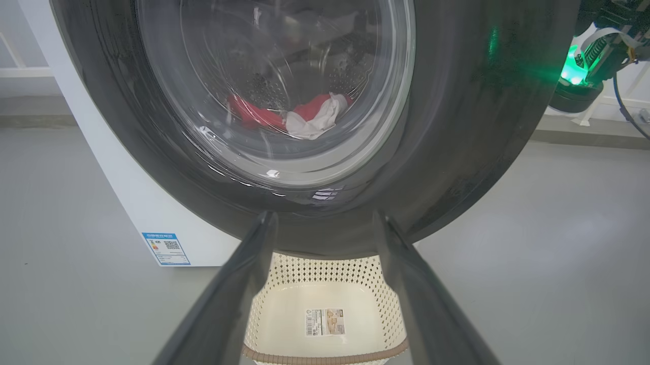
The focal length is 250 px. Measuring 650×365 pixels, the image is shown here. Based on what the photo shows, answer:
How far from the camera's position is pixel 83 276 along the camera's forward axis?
53.5 centimetres

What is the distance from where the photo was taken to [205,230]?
18.69 inches

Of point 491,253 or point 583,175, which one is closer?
point 491,253

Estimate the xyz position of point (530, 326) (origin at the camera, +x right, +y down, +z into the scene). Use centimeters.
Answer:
(42.6, 30.7, 48.3)

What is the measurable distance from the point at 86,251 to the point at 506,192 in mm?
1259

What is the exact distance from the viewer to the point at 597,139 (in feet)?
3.713

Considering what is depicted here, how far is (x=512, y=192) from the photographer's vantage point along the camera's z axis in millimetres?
842

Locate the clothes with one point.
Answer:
(304, 114)

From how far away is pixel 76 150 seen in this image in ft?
2.984

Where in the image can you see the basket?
(325, 354)

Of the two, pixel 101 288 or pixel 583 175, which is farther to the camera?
pixel 583 175

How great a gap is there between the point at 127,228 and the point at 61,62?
504 mm

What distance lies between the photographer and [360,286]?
1.738 ft

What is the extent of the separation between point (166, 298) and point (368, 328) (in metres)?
0.420

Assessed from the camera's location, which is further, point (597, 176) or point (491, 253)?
point (597, 176)

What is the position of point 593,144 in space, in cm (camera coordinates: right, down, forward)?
(134.5, -16.6, 115.4)

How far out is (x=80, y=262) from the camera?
56.2 cm

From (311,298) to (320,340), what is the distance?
8.1 centimetres

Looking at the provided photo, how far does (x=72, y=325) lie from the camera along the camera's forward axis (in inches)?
17.72
